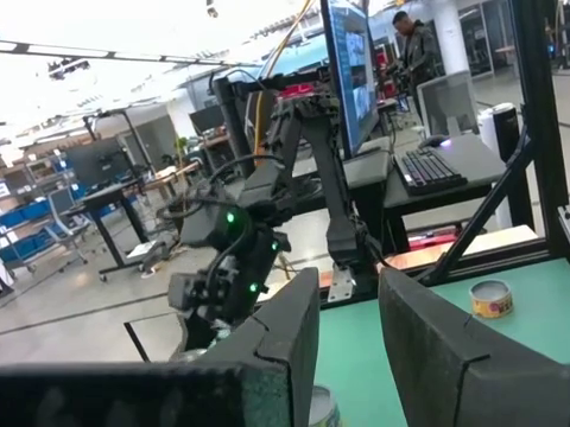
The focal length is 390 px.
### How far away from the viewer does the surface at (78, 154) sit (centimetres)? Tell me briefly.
431.8 centimeters, roughly.

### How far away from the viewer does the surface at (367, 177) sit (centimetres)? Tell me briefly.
114.0 centimeters, roughly.

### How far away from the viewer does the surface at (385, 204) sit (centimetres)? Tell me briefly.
112.2 centimeters, roughly.

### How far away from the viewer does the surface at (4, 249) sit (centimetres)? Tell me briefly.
541.4 centimeters, roughly.

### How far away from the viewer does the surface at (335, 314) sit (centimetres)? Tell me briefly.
76.4 centimeters, roughly.

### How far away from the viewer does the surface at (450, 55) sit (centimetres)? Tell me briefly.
426.7 centimeters, roughly.

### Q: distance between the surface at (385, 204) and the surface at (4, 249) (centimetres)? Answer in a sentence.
It's about 592.9 centimeters.

